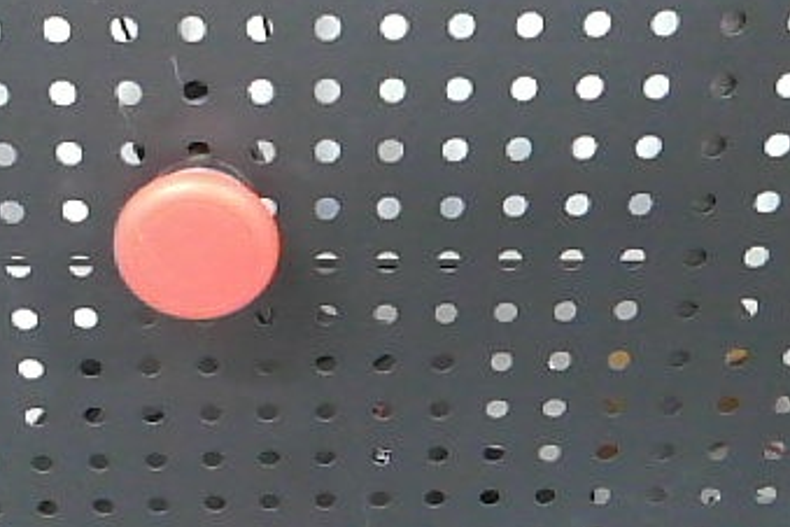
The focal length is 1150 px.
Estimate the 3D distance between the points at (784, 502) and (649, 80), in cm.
14.2
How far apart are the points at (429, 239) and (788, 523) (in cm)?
14.6
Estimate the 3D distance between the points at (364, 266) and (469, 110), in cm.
4.9
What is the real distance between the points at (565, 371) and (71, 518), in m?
0.15
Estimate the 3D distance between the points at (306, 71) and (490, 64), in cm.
4.4
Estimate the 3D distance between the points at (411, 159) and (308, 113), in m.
0.03
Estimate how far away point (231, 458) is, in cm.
32.2
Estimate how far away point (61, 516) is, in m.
0.33
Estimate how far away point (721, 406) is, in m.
0.32
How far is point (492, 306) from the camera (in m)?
0.30
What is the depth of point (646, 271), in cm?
29.9
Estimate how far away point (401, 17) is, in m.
0.27
